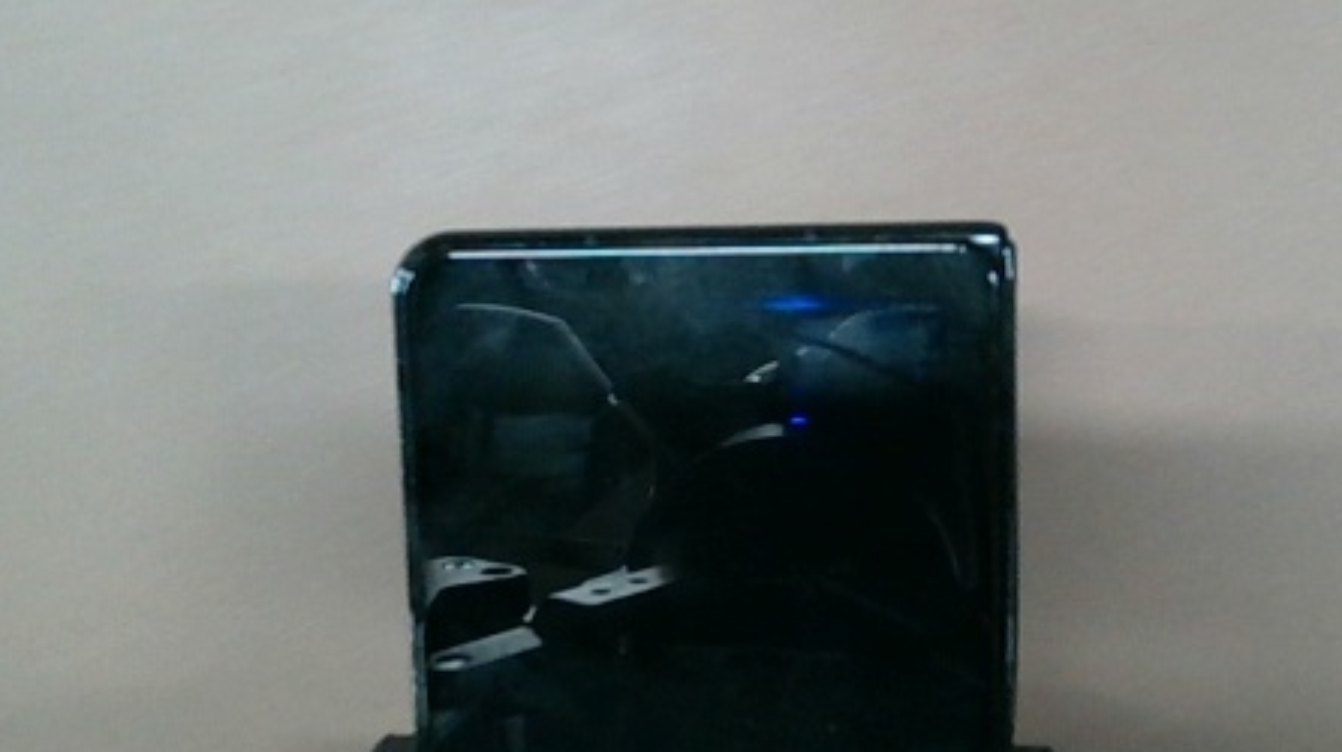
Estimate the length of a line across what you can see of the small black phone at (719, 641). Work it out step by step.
True span ≈ 7.0 cm
Edges: (417, 645), (1013, 638)
Span in pixels = √((1013 − 417)² + (645 − 638)²) = 596 px
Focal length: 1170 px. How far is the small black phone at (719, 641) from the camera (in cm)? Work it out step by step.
Distance from the camera = focal length × true span / span in pixels = 1170 × 7.0 / 596 = 13.7 cm
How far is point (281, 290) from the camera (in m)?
0.187
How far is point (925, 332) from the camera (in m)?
0.126
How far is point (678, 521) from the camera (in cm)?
13.3
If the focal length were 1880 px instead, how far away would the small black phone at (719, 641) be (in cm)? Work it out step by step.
Distance from the camera = focal length × true span / span in pixels = 1880 × 7.0 / 596 = 22.1 cm
